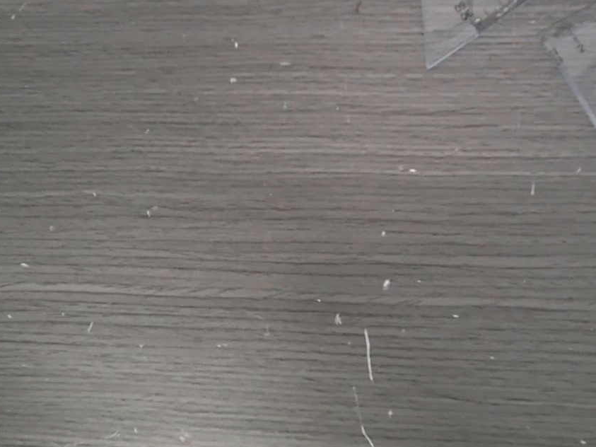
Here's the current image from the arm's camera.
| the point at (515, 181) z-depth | 18 cm |
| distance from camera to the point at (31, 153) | 20 cm |
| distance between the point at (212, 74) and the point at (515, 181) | 12 cm |
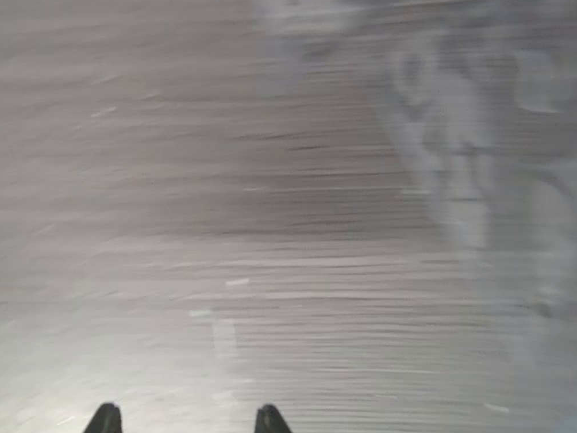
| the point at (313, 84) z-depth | 18 cm |
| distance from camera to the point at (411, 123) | 18 cm |
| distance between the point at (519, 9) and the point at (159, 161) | 17 cm |
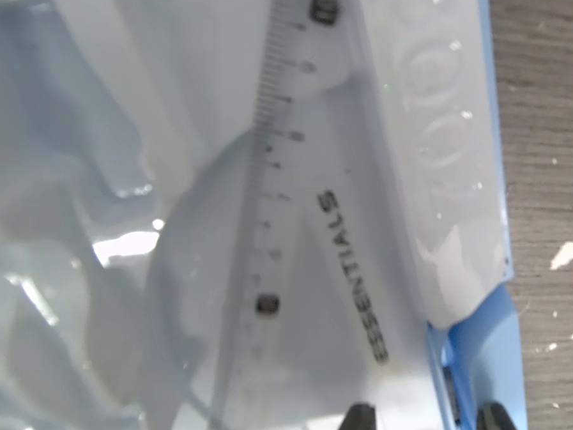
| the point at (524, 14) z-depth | 7 cm |
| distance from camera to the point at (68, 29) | 8 cm |
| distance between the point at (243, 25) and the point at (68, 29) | 3 cm |
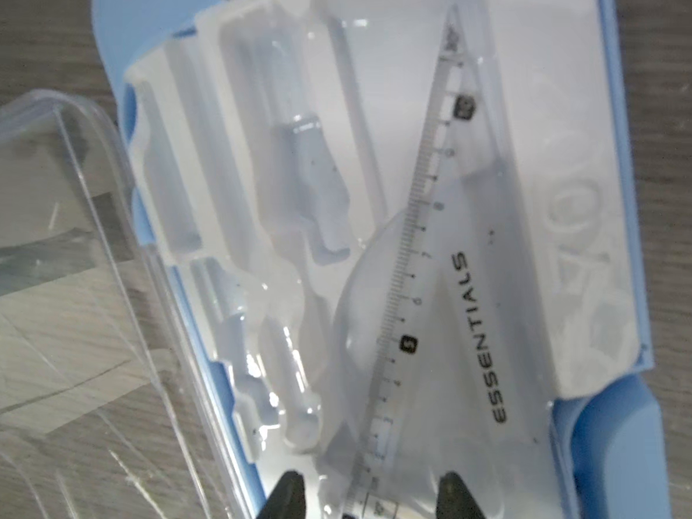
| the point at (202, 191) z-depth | 9 cm |
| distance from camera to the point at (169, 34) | 9 cm |
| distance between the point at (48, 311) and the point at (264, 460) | 9 cm |
